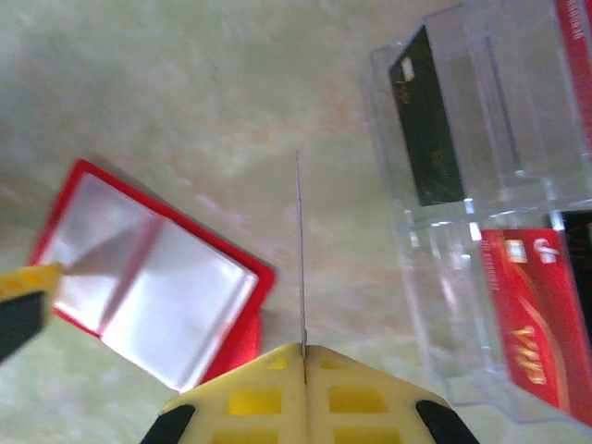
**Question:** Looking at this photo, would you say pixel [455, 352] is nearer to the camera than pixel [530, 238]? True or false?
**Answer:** false

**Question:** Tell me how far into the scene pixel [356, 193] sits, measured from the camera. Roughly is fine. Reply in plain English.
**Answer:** Close to 23 cm.

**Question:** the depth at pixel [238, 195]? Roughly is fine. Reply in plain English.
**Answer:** Roughly 24 cm.

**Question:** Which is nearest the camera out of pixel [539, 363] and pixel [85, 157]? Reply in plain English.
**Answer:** Pixel [539, 363] is nearer.

